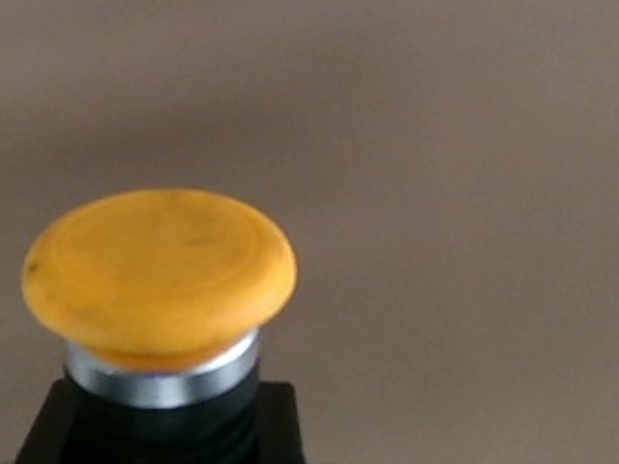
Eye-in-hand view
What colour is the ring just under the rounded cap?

The ring is a shiny silver colour.

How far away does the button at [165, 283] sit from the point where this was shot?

128mm

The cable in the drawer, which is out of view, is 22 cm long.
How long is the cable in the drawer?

The cable in the drawer is 22 cm long.

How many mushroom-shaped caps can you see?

Just one

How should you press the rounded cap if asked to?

Push straight down on its centre

